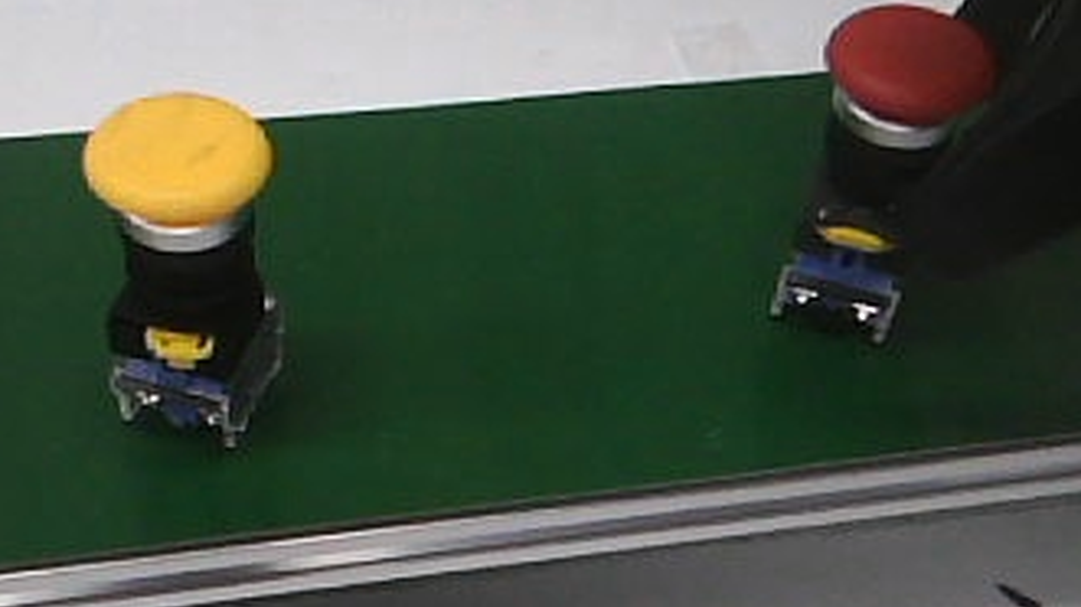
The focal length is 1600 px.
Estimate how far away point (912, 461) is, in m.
0.383
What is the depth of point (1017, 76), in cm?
31.4
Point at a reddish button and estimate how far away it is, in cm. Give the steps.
Pixel: (906, 63)
Edges: (831, 65), (994, 65)
Span in the image = 994 - 831 = 163 px
Physical span ≈ 3.7 cm
Depth = focal length * physical span / span in the image = 1600 * 3.7 / 163 = 36.3 cm
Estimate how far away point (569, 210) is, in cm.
43.3
